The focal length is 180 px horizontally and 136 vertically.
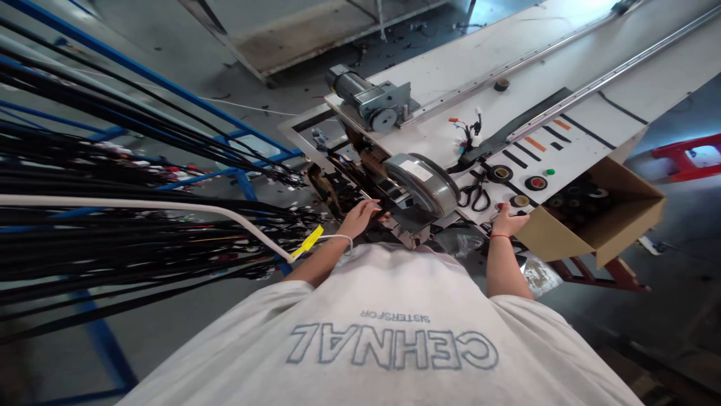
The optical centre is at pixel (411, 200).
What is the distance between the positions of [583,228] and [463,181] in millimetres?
774

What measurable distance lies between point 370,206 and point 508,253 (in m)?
0.346

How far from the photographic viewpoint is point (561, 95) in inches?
16.68

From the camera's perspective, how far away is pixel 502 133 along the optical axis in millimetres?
441

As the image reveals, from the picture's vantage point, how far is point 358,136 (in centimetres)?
75.0

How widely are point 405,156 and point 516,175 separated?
15.47 inches

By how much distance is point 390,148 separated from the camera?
562 mm

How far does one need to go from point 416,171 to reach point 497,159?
35.6 cm

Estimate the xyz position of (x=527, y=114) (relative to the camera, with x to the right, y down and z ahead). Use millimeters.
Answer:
(274, -269, 422)

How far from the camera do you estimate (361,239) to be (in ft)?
1.817

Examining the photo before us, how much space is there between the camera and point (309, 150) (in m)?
0.580

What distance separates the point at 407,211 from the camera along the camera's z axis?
56.32 inches

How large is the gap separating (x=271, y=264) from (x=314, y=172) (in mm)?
647

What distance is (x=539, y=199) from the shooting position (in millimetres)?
559

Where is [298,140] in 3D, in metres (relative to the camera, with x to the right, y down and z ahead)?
(-0.375, -0.266, 0.591)

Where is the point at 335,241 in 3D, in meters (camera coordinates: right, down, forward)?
(-0.160, 0.112, 0.374)

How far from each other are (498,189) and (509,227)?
154mm

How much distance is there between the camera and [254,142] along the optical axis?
1.366 meters
